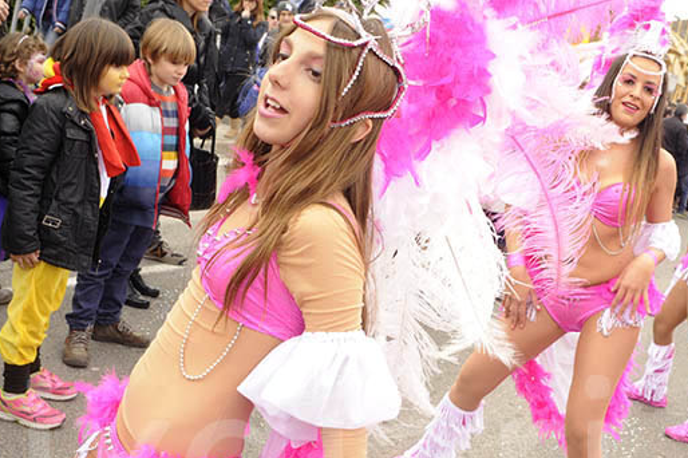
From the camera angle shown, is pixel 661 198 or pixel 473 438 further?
pixel 473 438

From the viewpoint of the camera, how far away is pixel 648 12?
222 centimetres

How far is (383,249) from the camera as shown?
1900mm

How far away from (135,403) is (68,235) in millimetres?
2026

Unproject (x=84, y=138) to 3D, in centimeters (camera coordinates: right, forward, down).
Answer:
(-108, 379, -38)

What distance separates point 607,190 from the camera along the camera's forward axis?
11.2 feet

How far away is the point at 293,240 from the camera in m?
1.64

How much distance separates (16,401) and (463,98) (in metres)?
2.60

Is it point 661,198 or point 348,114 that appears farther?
point 661,198

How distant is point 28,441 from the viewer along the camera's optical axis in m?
3.59

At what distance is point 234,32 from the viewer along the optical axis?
1078 centimetres

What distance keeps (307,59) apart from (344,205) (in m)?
0.30

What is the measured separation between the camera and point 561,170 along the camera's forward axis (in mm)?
2358

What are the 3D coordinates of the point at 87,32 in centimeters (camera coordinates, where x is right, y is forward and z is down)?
(-106, 375, -82)

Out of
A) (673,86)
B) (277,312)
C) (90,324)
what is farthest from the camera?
(90,324)

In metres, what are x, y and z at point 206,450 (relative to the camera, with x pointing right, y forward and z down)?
(-0.27, 1.78, 0.45)

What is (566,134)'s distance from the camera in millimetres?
2109

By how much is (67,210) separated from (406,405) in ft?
6.93

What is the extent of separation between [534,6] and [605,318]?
5.94 feet

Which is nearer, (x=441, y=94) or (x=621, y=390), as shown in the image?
(x=441, y=94)

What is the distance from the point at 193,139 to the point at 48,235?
1.77 meters

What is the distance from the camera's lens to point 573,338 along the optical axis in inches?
144

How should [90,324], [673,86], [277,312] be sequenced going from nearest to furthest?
[277,312]
[673,86]
[90,324]
